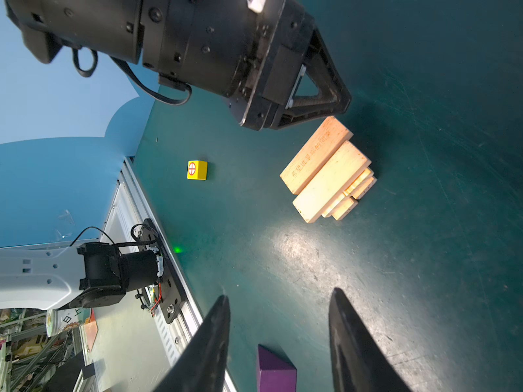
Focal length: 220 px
1. If a spotlight sweeping sideways lit the purple block at <275, 372> first and then the yellow block at <196, 166>, which way was it moving, right or left?
Left
2. Is nudging the yellow block at <196, 166> to the right in the camera frame the way to close the gap between it and the gripper?
Yes
3. In a depth visualization where nearer surfaces are drawn brighter, which would appear brighter, the purple block at <275, 372> or the yellow block at <196, 166>?
The purple block
4. If an ultrasonic sensor beside the lens pinged both, which echo would return last: the yellow block at <196, 166> or the purple block at <275, 372>?
The yellow block
